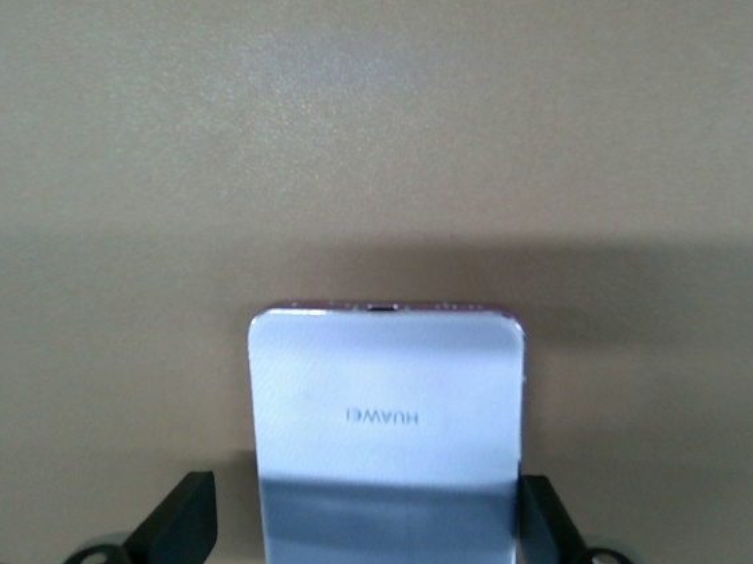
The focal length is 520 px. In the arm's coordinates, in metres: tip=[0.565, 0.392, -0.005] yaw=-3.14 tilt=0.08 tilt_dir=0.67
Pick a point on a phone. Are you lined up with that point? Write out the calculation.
Phone: at (386, 448)
Where the gripper would land: (373, 488)
Offset right in the image ≈ 0.006 m
Offset up in the image ≈ 0.024 m
Image right, in the arm's axes = (cos(yaw), sin(yaw)) = (cos(-3.14), sin(-3.14)) = (-1.000, -0.002)
Image up, in the arm's axes = (-sin(yaw), cos(yaw)) = (0.002, -1.000)
Move = offset right · image right + offset up · image up = 0.006 · (-1.000, -0.002) + 0.024 · (0.002, -1.000) = (-0.006, -0.024) m
Goal = tip + move = (0.565, 0.392) + (-0.006, -0.024) = (0.559, 0.368) m
Length of the move = √((-0.006)² + (-0.024)²) = 0.025 m
Lined up (within 0.02 m)? 0.025 ≥ 0.02, so no
